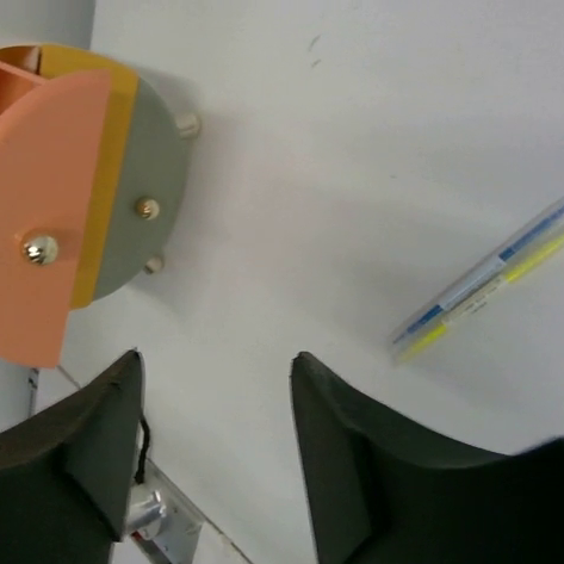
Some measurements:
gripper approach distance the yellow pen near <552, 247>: 0.115 m
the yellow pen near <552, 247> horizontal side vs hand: right
